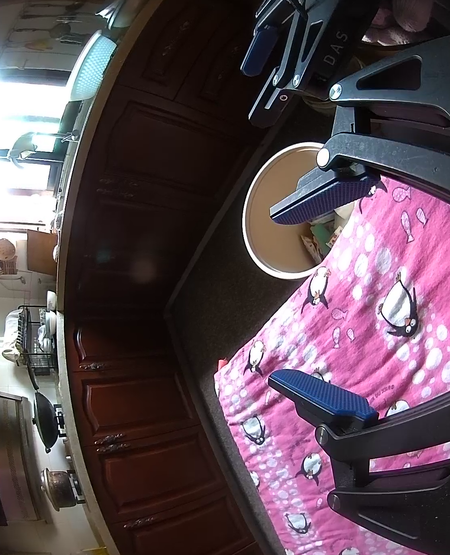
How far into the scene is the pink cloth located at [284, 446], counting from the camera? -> 290 mm
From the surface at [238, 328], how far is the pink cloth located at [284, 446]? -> 899 mm
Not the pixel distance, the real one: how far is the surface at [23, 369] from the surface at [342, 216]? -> 2053 mm
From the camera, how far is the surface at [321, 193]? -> 81 mm
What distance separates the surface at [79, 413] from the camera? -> 911 mm
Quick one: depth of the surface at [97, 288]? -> 1284 mm
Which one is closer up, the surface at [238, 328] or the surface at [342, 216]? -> the surface at [342, 216]
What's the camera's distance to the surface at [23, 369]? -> 1278 mm
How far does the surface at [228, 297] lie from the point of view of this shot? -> 1265 mm
